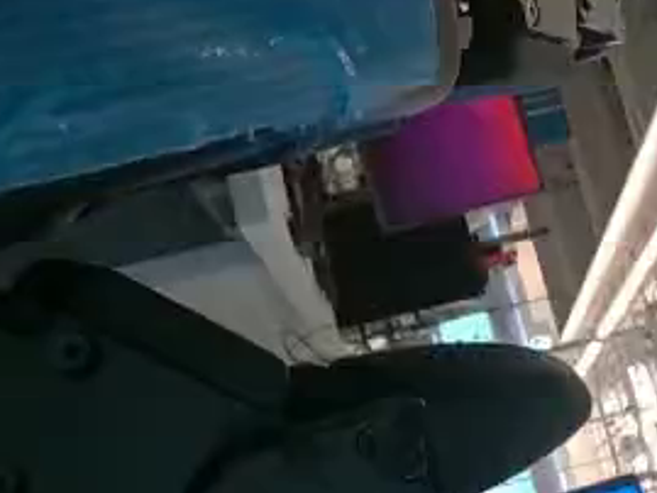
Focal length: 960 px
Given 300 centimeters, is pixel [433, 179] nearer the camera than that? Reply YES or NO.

YES

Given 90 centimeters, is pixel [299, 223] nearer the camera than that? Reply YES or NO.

NO

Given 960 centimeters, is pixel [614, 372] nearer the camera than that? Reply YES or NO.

YES

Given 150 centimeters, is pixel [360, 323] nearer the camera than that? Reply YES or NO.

NO

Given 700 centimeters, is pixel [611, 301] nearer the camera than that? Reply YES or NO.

YES

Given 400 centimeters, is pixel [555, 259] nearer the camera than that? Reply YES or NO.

NO

